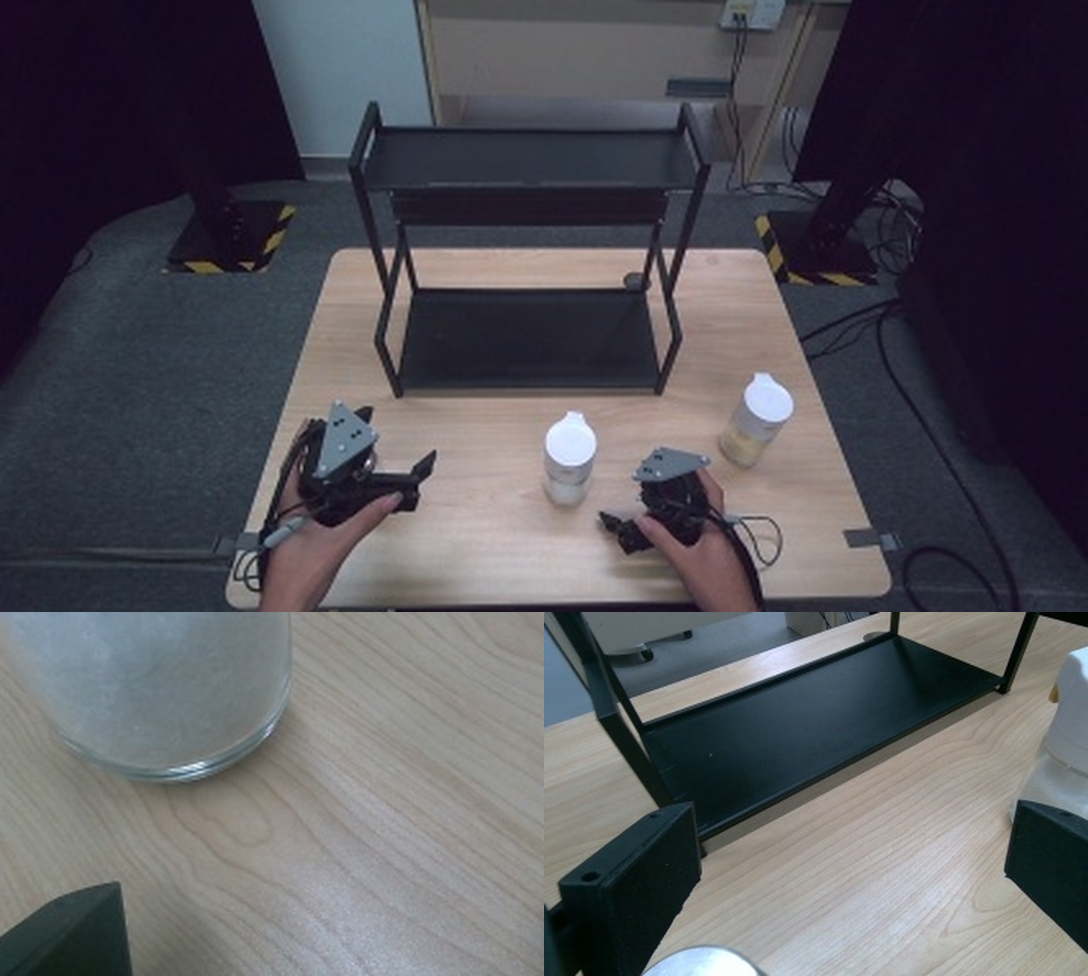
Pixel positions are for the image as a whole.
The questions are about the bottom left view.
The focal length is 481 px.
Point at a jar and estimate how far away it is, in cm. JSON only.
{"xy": [164, 679], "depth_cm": 11.6}
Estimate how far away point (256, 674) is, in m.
0.13
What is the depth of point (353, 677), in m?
0.18
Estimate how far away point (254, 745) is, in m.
0.15
